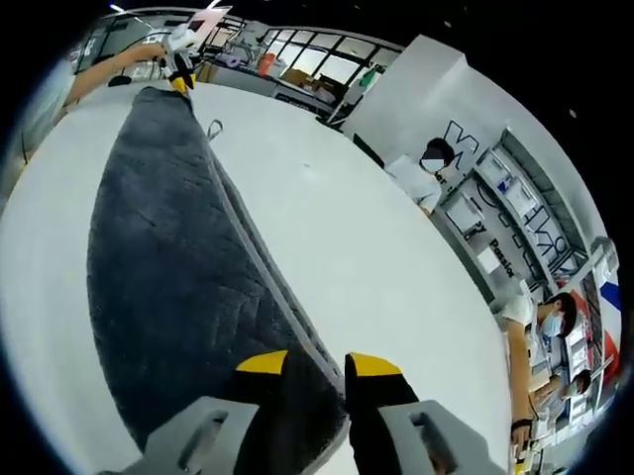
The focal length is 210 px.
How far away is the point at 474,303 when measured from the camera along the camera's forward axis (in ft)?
1.69

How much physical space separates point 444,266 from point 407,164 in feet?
3.76

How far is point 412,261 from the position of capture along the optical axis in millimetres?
400

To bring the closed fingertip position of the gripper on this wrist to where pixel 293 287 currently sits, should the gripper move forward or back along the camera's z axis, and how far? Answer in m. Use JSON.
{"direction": "forward", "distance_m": 0.074}

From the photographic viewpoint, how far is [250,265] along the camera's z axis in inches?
6.91

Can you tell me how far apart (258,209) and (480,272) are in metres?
1.86

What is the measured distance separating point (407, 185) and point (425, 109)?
1.60 metres

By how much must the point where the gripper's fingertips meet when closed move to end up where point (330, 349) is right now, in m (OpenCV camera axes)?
(-0.001, 0.034, 0.050)

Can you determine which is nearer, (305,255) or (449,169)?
(305,255)

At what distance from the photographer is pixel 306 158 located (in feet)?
1.44

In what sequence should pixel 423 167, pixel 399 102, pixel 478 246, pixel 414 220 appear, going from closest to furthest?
pixel 414 220, pixel 423 167, pixel 478 246, pixel 399 102

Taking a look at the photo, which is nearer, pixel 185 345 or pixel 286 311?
pixel 185 345

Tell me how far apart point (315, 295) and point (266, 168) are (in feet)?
0.75

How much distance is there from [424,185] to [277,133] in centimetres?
124.2

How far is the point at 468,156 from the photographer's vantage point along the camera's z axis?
1.71 meters

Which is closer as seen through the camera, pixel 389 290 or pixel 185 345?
pixel 185 345

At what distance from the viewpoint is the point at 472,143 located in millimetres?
1634

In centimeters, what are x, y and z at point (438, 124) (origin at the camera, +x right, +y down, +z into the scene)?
(144.4, -156.9, 184.4)

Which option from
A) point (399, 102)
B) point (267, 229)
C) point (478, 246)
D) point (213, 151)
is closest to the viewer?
point (267, 229)

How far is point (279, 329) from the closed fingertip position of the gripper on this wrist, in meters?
0.05

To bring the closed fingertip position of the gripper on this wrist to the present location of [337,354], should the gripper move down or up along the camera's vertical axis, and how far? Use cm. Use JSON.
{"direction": "down", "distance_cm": 3.9}

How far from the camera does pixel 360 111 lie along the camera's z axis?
2396mm

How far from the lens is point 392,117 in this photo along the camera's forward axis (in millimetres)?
2180

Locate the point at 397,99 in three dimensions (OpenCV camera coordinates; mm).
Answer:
(1053, -2064, 2062)

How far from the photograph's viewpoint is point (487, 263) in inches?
56.09

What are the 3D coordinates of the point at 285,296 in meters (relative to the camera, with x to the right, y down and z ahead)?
(-0.029, 0.038, 0.180)

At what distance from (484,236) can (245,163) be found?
2.39 meters
